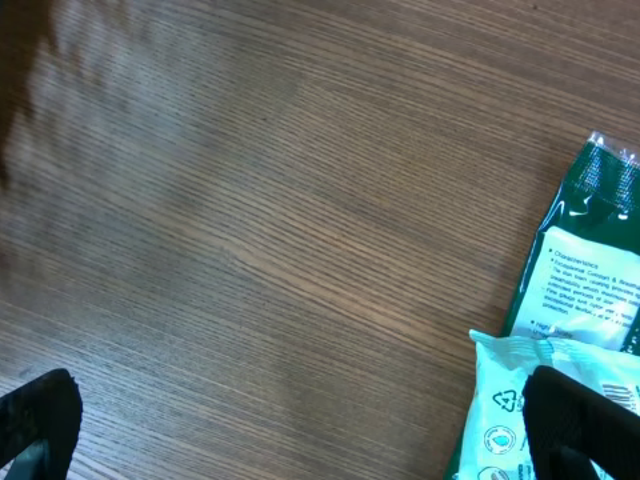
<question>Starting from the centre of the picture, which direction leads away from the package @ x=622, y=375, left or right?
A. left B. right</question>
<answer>A.</answer>
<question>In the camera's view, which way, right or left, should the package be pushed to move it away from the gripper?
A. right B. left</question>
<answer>A.</answer>
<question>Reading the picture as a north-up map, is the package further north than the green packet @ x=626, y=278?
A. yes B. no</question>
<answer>B.</answer>
